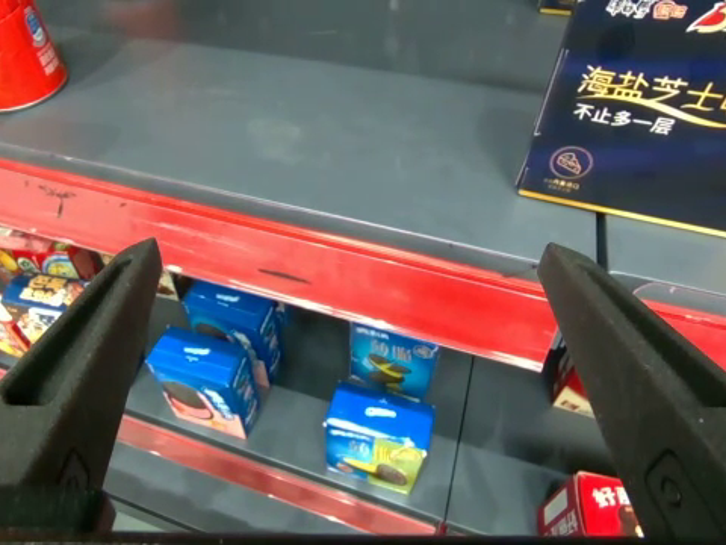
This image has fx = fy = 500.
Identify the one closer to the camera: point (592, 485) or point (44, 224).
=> Point (44, 224).
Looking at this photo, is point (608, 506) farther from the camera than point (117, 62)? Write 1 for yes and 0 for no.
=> 1
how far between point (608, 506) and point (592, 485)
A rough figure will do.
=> ~2 centimetres.
